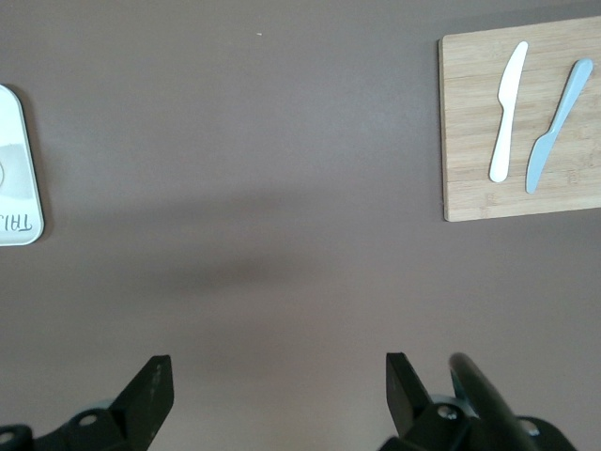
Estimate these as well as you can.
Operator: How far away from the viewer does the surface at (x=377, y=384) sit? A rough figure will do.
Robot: ~0.56 metres
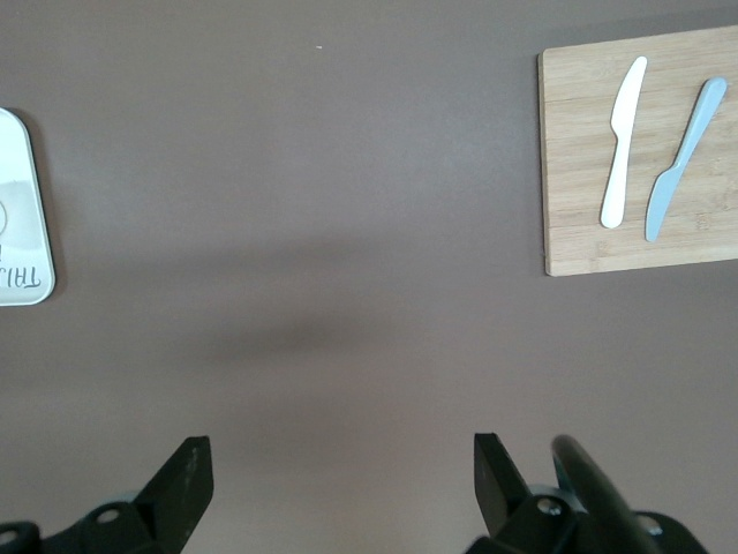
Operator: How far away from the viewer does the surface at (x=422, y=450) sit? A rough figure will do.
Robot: ~0.55 metres
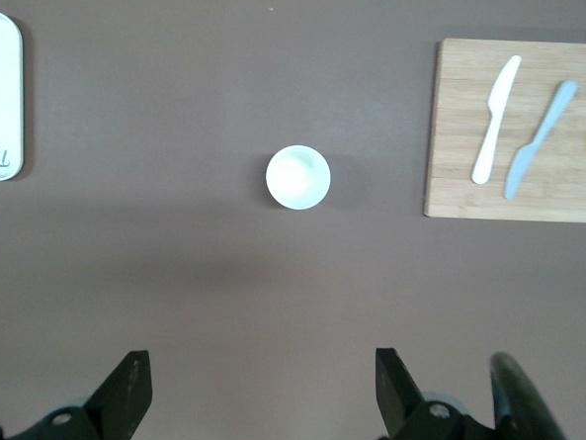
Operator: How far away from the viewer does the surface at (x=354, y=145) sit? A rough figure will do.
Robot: ~0.53 metres
